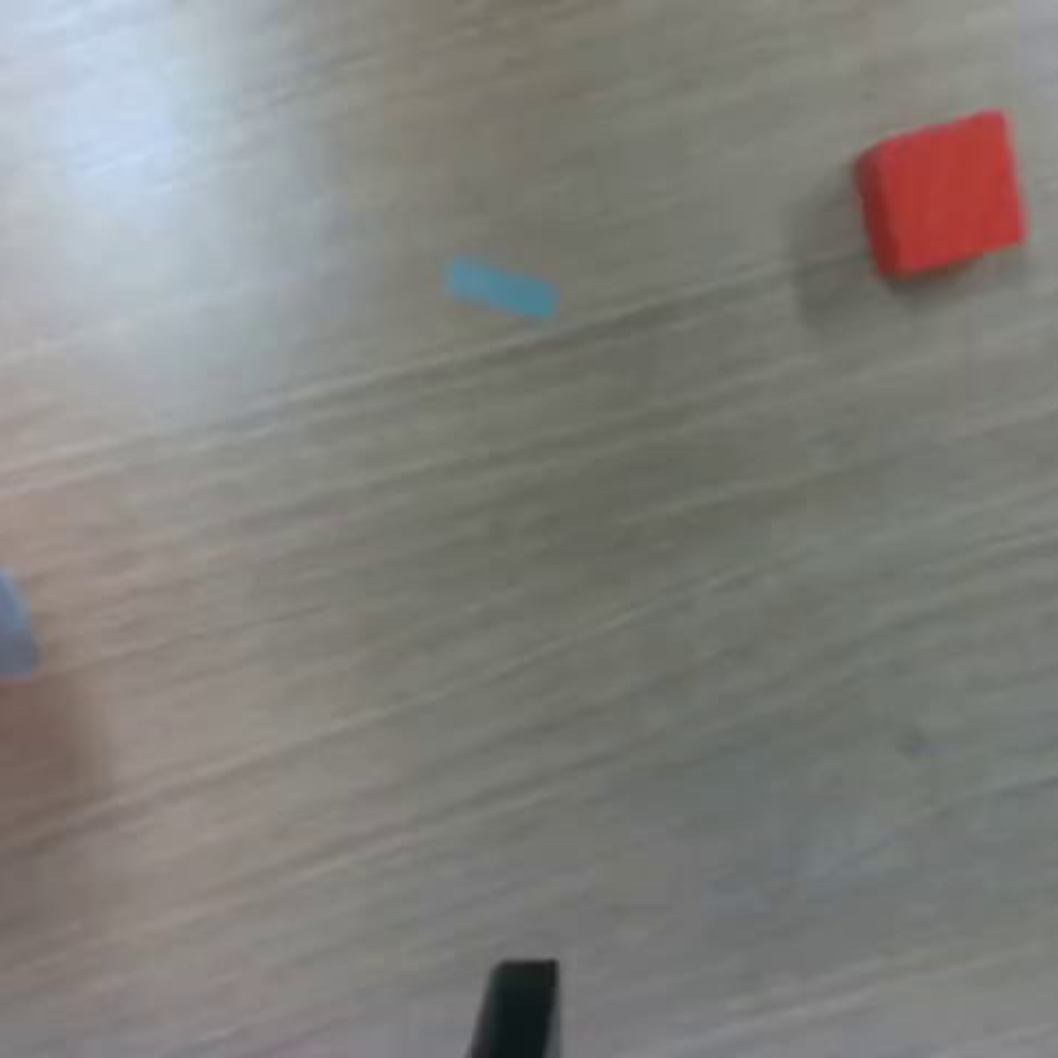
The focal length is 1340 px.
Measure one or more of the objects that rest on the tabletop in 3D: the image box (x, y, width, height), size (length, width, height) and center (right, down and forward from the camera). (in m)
1. red object: [855, 110, 170, 166], [0.028, 0.026, 0.026], [0.081, -0.067, 0.268] m

